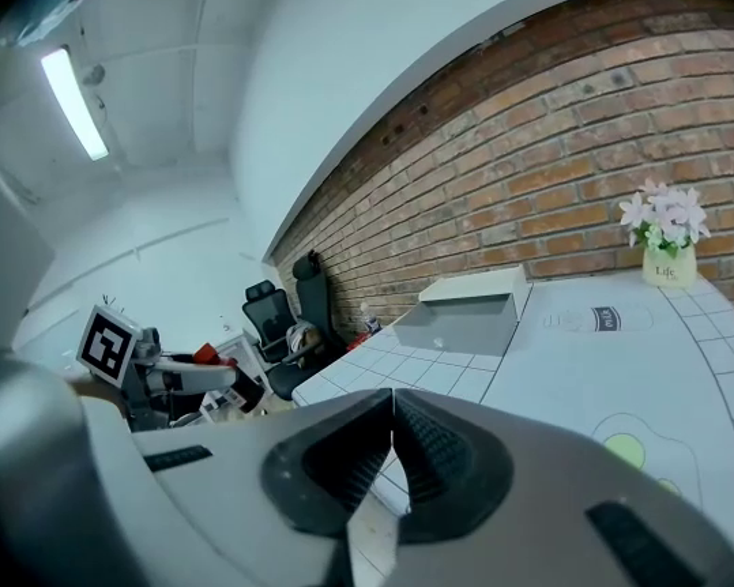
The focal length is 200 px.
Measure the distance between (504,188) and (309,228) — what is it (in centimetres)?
126.5

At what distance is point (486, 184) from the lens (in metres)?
0.485

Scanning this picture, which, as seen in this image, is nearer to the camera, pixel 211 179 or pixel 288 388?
pixel 288 388

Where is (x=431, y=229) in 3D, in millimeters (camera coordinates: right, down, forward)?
(226, -231, 694)

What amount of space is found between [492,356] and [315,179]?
1.051m

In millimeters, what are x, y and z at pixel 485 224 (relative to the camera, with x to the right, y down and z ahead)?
(351, -210, 536)

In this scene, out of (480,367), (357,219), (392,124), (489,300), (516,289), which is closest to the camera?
(480,367)

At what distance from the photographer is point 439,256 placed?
0.711m

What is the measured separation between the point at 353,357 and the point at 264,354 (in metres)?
1.868

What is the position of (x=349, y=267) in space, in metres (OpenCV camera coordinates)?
(-0.106, -0.153, 1.213)

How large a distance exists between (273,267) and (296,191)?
1.838 m

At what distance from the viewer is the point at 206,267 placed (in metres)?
2.255

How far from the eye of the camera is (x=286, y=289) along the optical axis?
258.2cm

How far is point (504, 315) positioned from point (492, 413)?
11.70 inches

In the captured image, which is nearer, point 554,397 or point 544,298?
point 554,397

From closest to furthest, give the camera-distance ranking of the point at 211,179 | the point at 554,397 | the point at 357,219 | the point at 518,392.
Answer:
1. the point at 554,397
2. the point at 518,392
3. the point at 357,219
4. the point at 211,179

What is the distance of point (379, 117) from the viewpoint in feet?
1.962

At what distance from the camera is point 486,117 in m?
0.398

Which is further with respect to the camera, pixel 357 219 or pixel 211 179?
pixel 211 179

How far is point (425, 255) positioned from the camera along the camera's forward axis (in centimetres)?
75.6

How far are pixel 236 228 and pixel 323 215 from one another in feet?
6.392

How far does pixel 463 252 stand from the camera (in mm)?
629

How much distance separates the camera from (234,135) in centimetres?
180.2
